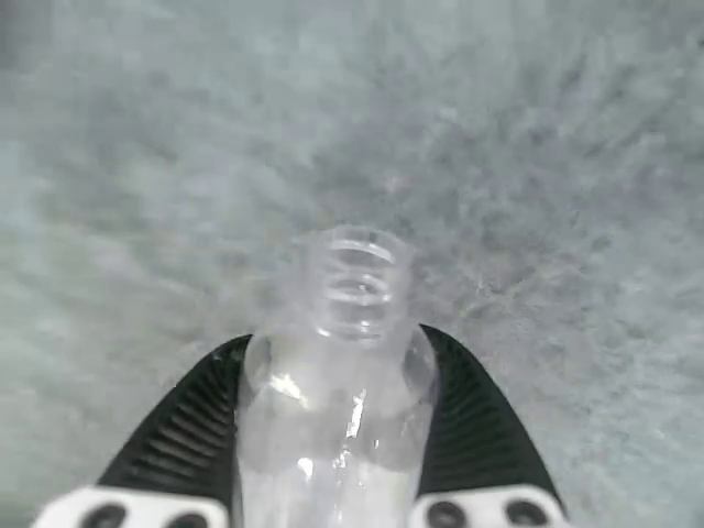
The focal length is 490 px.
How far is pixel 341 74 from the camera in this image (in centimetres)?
11.8

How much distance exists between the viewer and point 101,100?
0.124 meters

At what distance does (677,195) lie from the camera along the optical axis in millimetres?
127

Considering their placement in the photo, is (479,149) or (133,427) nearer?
(479,149)

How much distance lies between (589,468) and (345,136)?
0.140m

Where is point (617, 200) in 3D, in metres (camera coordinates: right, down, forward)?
(0.066, -0.017, 0.129)

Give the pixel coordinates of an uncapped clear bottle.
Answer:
[350,286]

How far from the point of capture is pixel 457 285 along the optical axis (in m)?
0.142

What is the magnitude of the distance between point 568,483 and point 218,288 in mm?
139

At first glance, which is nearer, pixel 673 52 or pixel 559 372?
pixel 673 52

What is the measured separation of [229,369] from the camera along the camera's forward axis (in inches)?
4.48

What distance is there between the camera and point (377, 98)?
0.120m

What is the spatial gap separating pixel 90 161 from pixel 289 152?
53 millimetres

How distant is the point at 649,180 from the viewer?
0.126 meters

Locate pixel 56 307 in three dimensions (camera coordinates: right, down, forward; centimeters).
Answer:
(-9.4, 1.3, 15.3)

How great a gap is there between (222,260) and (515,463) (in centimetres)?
9.4

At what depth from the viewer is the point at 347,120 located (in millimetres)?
123
